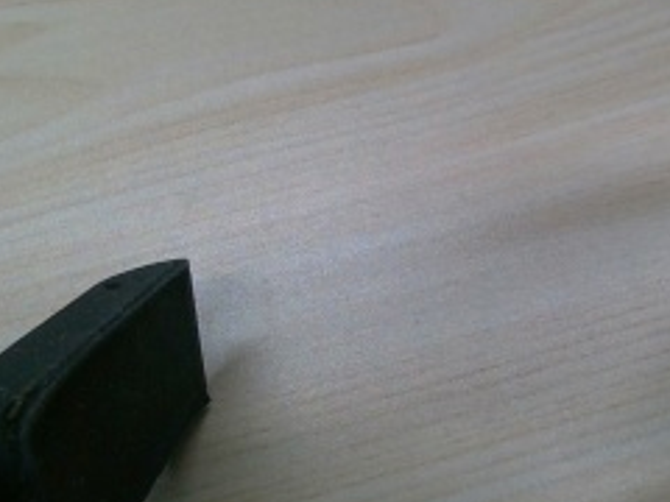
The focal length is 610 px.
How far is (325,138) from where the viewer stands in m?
0.121

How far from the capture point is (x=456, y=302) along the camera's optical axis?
0.102 metres

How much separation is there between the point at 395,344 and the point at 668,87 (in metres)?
0.078

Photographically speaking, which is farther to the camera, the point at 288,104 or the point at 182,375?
the point at 288,104

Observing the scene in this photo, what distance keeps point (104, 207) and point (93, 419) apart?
0.201 feet

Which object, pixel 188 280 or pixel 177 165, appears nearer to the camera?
pixel 188 280

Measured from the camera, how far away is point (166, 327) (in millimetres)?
81

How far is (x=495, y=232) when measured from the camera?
4.19 inches

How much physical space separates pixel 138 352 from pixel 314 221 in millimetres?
46

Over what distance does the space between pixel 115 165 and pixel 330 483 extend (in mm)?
74

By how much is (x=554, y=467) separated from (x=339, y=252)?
51mm

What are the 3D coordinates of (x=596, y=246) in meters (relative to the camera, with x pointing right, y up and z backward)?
(0.047, 0.001, -0.102)

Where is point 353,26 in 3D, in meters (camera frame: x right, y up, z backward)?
(0.004, 0.049, -0.133)

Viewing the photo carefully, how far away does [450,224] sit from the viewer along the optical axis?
0.109m

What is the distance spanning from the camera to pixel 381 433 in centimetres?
9.4

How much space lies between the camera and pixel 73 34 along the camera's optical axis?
14.2 centimetres

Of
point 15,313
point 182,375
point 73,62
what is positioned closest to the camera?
point 182,375

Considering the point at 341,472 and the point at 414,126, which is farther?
the point at 414,126

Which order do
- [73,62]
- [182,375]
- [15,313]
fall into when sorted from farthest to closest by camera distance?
1. [73,62]
2. [15,313]
3. [182,375]

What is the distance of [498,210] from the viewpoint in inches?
4.26

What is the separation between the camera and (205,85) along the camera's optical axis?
0.429 feet

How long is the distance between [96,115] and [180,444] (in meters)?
0.070

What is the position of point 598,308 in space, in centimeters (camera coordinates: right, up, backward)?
(4.5, -1.0, -9.7)
